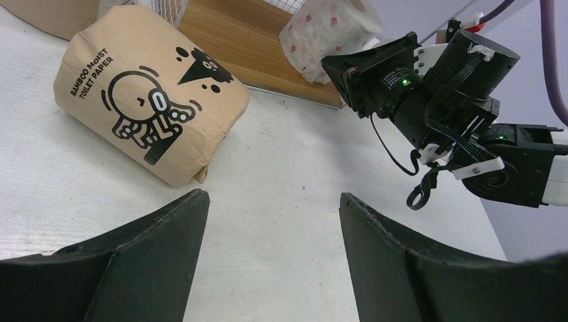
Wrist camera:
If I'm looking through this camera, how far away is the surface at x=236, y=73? It's 367 mm away.
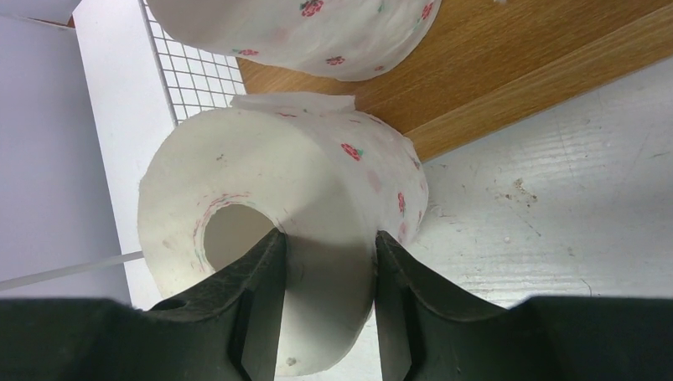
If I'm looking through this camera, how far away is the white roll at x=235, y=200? It's 138 mm away.
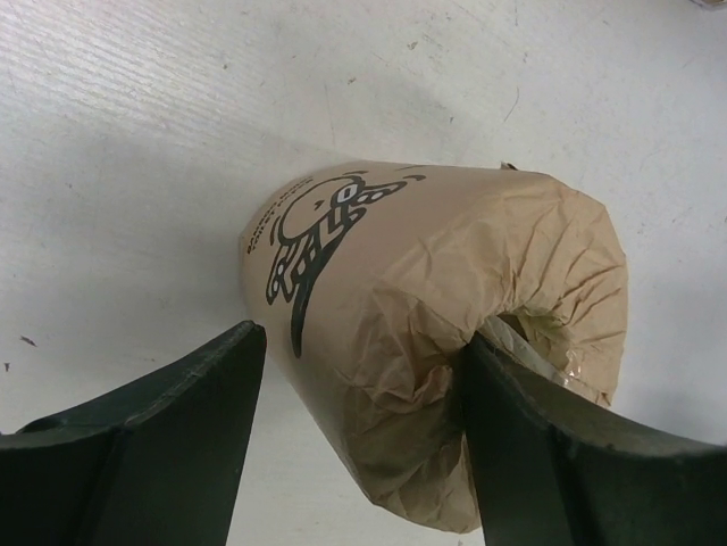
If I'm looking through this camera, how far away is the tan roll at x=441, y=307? It's 113 mm away.
